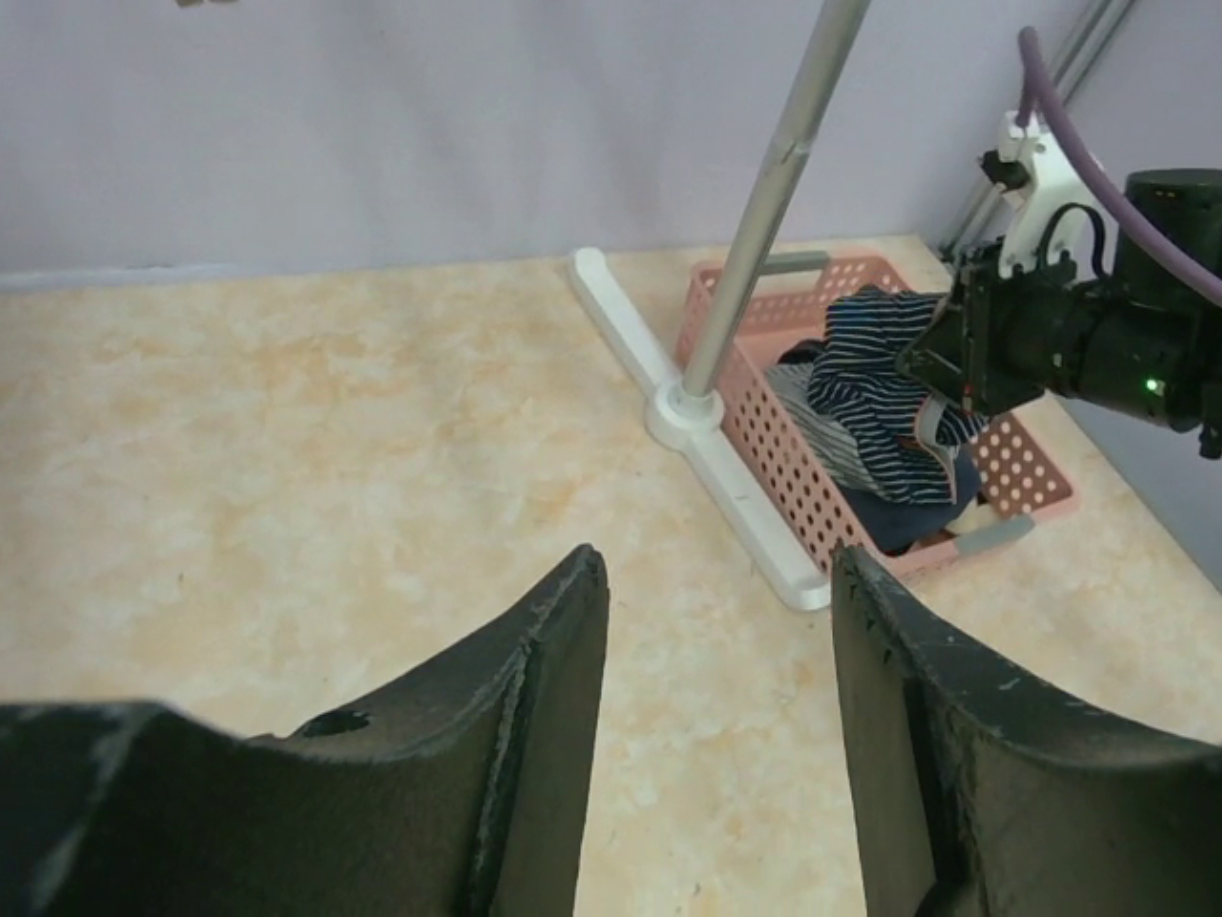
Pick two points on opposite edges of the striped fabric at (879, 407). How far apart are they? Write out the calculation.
Physical size: about 15.4 cm
Edges: (841, 298), (913, 503)
Apparent size = sqrt((913 - 841)^2 + (503 - 298)^2) = 217 px
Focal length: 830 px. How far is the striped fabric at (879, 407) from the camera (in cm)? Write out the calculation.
Distance = focal length * physical size / apparent size = 830 * 15.4 / 217 = 58.9 cm
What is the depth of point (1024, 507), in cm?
66.3
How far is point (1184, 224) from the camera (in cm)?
36.5
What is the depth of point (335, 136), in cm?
57.4
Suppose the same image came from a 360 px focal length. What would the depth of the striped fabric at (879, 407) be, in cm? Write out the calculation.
Distance = focal length * physical size / apparent size = 360 * 15.4 / 217 = 25.5 cm
